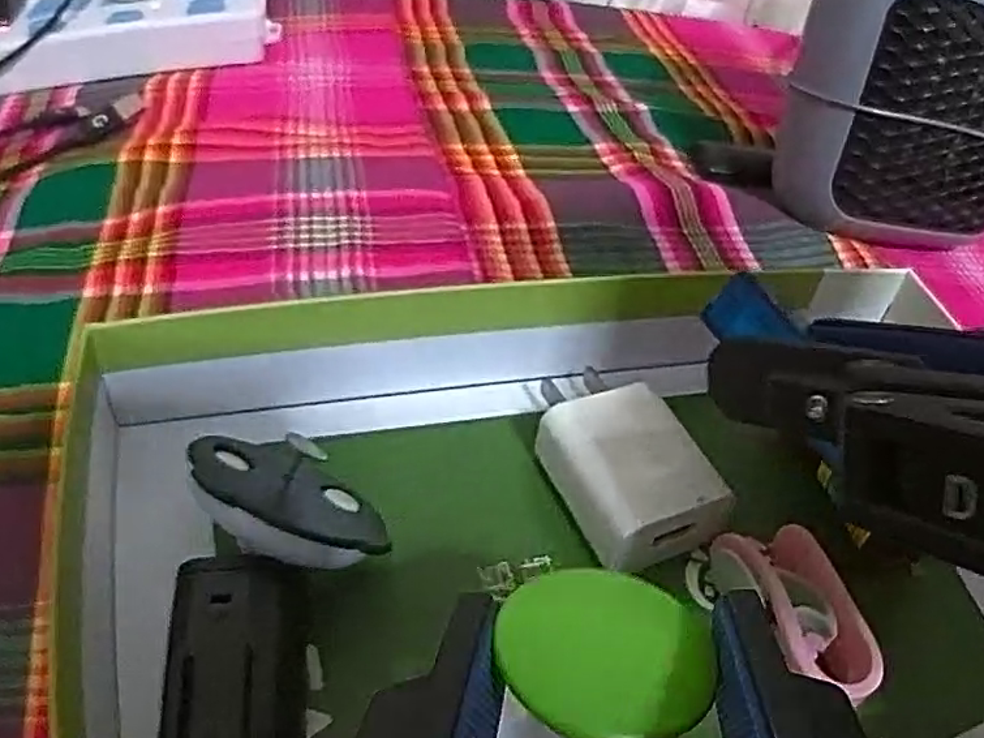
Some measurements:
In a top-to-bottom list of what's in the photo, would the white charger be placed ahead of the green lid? Yes
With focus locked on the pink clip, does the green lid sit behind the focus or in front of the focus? In front of the focus
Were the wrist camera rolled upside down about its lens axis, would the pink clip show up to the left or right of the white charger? Left
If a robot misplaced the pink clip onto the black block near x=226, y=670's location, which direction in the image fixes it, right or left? Right
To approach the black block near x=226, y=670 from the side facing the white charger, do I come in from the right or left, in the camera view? Right
